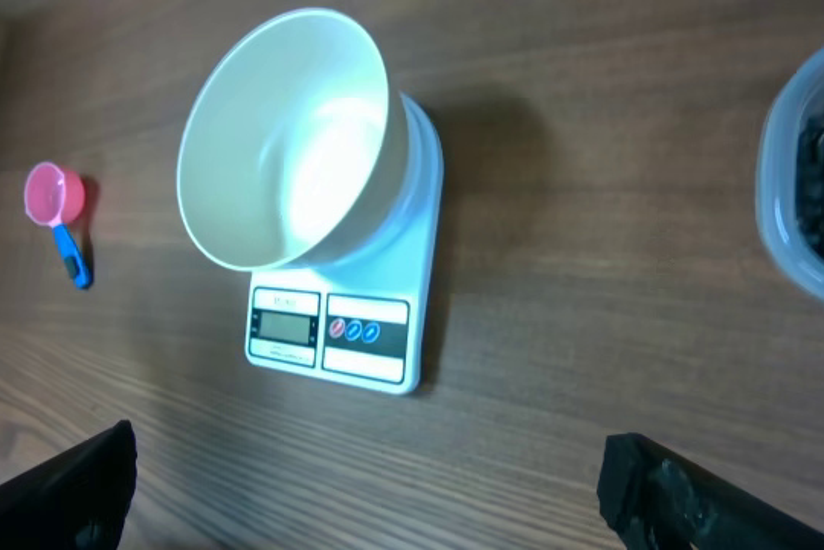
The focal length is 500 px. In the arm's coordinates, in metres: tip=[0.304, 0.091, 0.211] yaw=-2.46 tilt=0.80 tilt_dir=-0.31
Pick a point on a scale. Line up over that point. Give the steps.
Scale: pixel (336, 320)
Where the gripper would land: (564, 409)
Offset right in the image ~ -0.148 m
Offset up in the image ~ 0.058 m
Image right, in the arm's axes = (cos(yaw), sin(yaw)) = (cos(-2.46), sin(-2.46)) = (-0.777, -0.630)
Image up, in the arm's axes = (-sin(yaw), cos(yaw)) = (0.630, -0.777)
Move = offset right * image right + offset up * image up = -0.148 * (-0.777, -0.630) + 0.058 * (0.630, -0.777) = (0.152, 0.048) m
Target = tip + move = (0.304, 0.091) + (0.152, 0.048) = (0.456, 0.139) m
Length of the move = sqrt(0.152**2 + 0.048**2) = 0.159 m
Lined up already (within 0.02 m)? 0.159 >= 0.02, so no
